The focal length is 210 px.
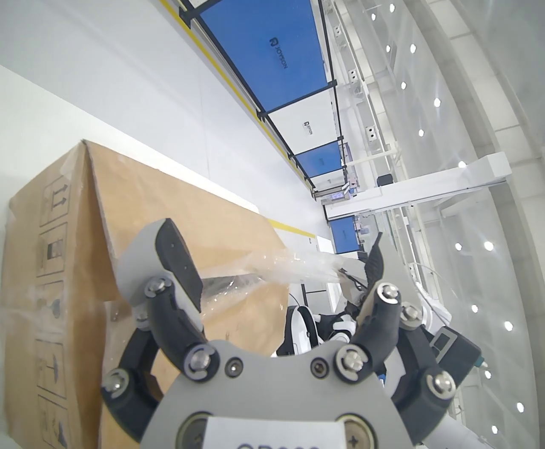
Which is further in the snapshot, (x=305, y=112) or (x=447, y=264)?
(x=447, y=264)

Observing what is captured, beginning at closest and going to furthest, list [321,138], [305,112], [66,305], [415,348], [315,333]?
1. [415,348]
2. [66,305]
3. [315,333]
4. [305,112]
5. [321,138]

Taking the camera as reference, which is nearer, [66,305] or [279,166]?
[66,305]

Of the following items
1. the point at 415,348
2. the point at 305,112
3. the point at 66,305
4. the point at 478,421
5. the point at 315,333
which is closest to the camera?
the point at 415,348

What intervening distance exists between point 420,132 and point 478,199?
3.249m

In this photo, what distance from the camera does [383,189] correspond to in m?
7.222

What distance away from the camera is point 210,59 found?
6.627 feet

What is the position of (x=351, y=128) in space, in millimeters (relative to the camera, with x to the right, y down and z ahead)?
(2612, -3409, 7119)

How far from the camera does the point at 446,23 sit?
19.380 ft

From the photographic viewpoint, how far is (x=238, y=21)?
1810 mm

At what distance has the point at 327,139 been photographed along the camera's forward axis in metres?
4.006

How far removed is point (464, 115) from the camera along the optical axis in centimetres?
621.5

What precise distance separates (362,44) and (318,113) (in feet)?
22.122

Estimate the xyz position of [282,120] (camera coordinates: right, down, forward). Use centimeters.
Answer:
(6.8, -170.0, 326.7)

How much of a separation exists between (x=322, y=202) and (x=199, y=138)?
20.708 ft

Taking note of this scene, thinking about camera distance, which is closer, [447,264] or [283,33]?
[283,33]

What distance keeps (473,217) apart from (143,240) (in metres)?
8.420

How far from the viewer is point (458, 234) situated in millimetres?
6491

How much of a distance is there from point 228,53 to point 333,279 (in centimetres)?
272.9

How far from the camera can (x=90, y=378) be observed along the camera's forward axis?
0.365ft

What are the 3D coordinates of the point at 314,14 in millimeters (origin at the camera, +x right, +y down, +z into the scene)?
(352, -2040, 1841)

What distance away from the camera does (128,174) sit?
15.8 cm

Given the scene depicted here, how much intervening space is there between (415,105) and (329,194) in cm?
481.0
